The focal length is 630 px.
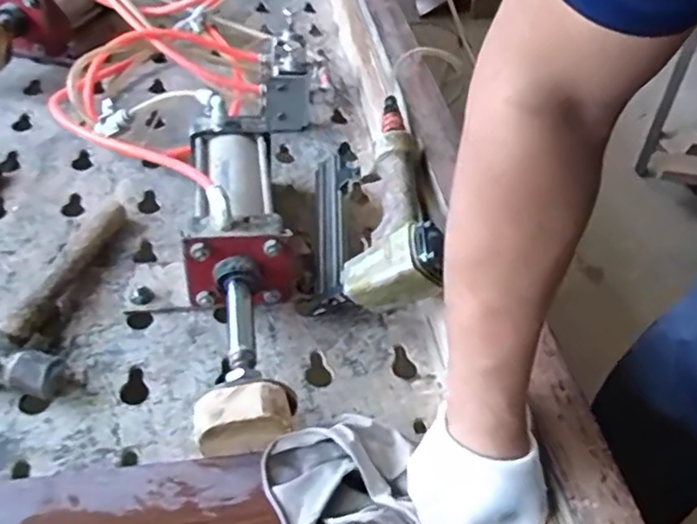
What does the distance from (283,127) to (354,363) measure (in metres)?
0.394

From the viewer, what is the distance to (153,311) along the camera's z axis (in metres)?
0.658

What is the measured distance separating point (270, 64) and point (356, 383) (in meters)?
0.511

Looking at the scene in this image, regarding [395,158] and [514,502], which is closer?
[514,502]

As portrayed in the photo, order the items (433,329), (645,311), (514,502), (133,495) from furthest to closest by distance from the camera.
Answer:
(645,311) → (433,329) → (133,495) → (514,502)

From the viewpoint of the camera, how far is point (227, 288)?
609 millimetres

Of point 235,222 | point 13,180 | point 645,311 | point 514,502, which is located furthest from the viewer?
point 645,311

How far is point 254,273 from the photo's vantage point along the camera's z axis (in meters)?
0.617

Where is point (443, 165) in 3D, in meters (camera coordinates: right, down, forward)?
(0.105, -0.107, 0.691)

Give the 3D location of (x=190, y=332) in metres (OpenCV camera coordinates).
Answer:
(-0.163, 0.073, 0.647)

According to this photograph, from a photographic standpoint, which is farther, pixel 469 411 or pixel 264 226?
pixel 264 226

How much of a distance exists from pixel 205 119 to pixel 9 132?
0.328 m

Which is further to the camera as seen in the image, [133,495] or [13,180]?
[13,180]

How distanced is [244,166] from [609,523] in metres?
0.483

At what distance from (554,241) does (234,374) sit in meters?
0.302

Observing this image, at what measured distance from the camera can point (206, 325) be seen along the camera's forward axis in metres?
0.654

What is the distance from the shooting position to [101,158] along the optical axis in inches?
32.50

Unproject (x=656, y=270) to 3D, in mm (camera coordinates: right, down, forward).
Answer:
(846, 23, 1720)

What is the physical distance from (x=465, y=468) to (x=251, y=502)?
0.172 m

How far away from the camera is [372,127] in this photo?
0.910 metres

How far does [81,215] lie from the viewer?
74.5 cm

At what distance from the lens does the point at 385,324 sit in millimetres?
675

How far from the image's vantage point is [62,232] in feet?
2.389
